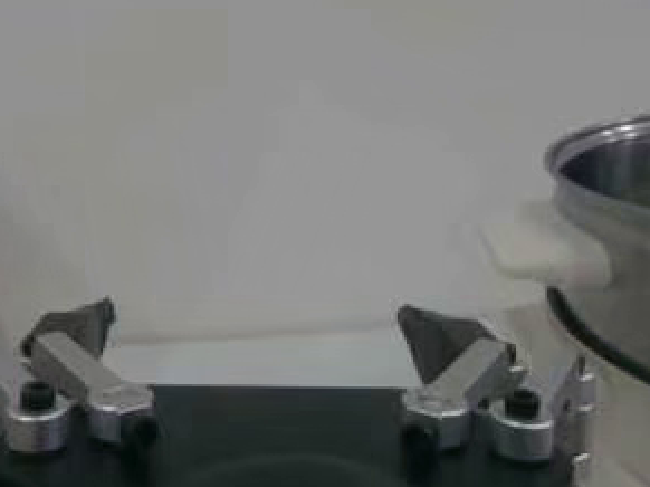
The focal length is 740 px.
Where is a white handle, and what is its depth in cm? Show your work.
Pixel: (537, 244)
Endpoints: (485, 244), (601, 244)
Apparent size = 601 - 485 = 116 px
Real size ~ 4.9 cm
Distance from the camera = focal length * real size / apparent size = 740 * 4.9 / 116 = 31.3 cm
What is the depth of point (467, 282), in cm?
68.3
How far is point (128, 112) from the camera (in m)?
0.69
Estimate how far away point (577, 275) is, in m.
0.31
